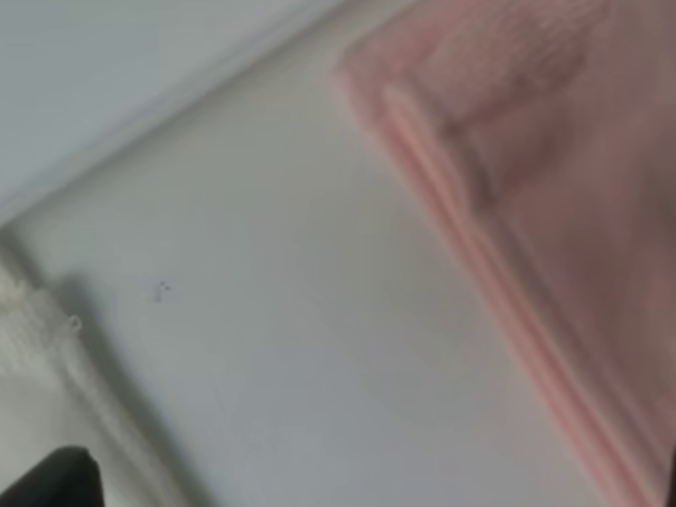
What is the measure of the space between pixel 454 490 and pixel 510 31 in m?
0.097

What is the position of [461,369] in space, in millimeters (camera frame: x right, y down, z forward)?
(26, 24, 185)

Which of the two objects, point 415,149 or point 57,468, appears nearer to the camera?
point 57,468

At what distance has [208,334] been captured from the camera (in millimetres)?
186

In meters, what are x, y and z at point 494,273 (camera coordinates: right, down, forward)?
(0.033, 0.004, 0.183)

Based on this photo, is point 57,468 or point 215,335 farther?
point 215,335

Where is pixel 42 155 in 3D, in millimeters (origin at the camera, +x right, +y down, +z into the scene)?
(-62, -21, 187)

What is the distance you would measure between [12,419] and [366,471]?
7.6cm

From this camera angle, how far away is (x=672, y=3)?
17.8cm

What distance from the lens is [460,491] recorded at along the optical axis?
18.6cm

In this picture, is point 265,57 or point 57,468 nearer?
point 57,468

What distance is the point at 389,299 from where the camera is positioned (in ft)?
0.606

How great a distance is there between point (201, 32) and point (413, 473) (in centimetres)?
10.4

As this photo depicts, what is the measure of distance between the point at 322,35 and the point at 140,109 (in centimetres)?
4.2

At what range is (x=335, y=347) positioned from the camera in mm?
185

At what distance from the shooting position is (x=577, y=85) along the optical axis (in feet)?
0.590

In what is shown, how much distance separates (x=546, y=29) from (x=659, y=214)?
4.4 cm

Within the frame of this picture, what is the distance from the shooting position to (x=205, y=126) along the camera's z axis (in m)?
0.186

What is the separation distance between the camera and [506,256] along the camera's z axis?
18.3cm

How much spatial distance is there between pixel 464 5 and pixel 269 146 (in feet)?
0.164

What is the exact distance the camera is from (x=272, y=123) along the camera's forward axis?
18.6cm
